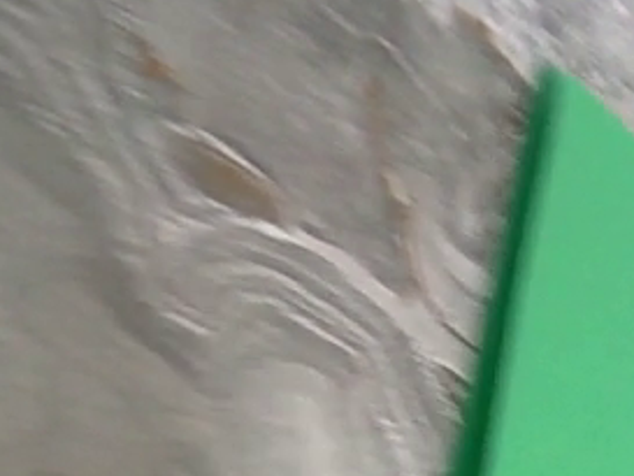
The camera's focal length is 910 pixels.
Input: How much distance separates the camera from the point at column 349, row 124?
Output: 10.2 cm
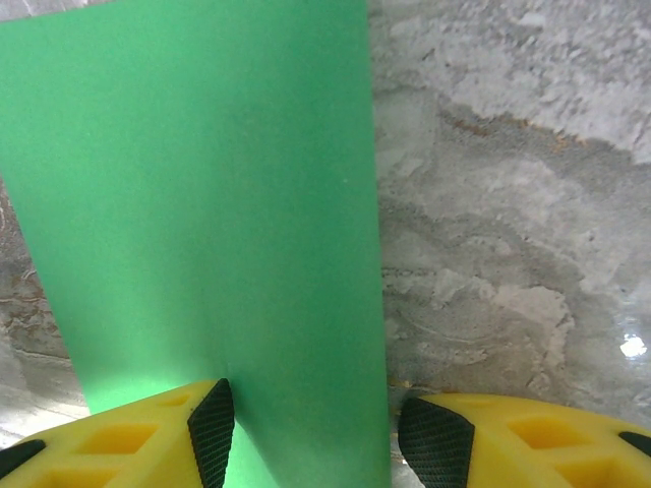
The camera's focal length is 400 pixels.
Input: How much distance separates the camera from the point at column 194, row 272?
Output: 7.4 cm
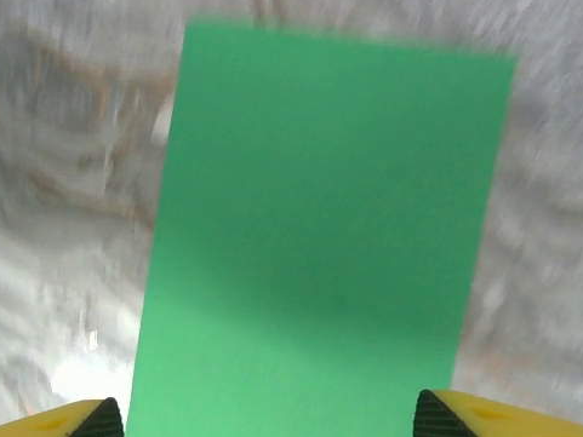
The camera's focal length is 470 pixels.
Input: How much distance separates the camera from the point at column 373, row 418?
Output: 14.3 cm
